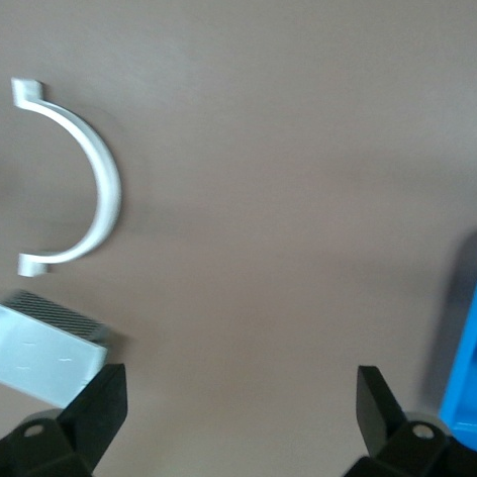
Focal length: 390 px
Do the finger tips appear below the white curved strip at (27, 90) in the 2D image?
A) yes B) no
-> A
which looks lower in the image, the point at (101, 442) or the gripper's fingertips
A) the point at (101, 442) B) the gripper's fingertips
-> A
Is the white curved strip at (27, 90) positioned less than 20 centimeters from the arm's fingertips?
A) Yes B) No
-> B
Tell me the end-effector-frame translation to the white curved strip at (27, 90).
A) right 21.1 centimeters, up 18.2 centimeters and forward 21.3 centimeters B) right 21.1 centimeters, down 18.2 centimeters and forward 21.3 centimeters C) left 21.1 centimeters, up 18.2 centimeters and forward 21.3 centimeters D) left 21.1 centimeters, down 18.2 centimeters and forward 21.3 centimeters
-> C
